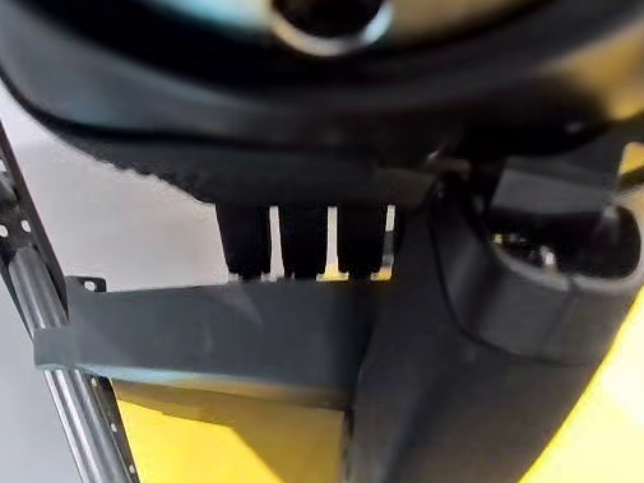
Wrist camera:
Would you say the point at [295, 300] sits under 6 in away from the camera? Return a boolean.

True

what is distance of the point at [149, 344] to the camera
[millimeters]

Approximately 105 mm.

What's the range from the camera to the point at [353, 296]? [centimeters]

Close to 8.3 cm.

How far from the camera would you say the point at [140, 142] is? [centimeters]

Depth: 6.4 cm.

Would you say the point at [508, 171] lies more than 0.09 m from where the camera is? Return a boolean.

False

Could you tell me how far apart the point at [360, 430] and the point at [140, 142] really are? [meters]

They're about 0.069 m apart.

